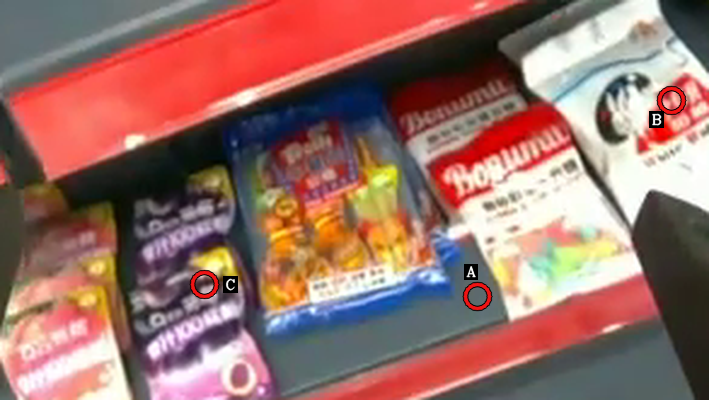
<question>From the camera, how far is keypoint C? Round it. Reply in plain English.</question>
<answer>It's about 73 centimetres away.</answer>
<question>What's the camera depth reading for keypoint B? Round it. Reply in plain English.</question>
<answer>Roughly 72 centimetres.</answer>
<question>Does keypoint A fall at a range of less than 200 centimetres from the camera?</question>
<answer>Yes.</answer>
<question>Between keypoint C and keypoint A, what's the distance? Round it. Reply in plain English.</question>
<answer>About 24 centimetres.</answer>
